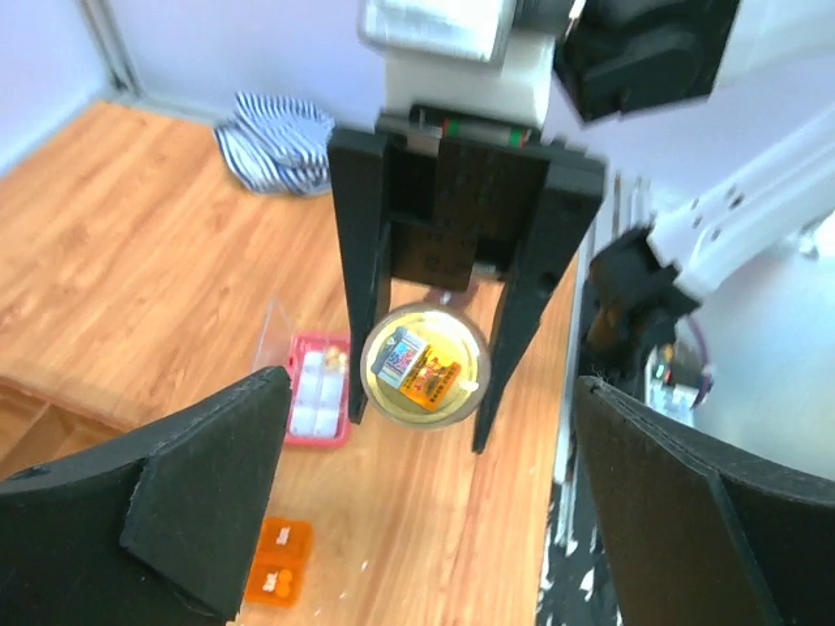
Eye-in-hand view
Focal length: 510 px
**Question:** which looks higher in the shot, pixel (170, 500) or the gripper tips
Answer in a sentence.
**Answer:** The gripper tips are higher in the shot.

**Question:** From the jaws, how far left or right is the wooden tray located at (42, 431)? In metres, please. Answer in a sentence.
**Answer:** The sideways correction needed to align the end effector with the wooden tray located at (42, 431) is 0.31 metres to the left.

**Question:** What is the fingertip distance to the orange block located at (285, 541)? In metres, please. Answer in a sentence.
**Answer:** The orange block located at (285, 541) is located 0.29 metres from the end effector's fingertips.

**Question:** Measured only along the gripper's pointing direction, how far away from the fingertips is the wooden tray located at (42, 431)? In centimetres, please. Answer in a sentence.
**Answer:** Along the tool axis, the wooden tray located at (42, 431) sits beyond the tool tip by 10 centimetres.

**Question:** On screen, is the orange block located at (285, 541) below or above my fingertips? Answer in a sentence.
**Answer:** In the picture, the orange block located at (285, 541) is below the fingertips.

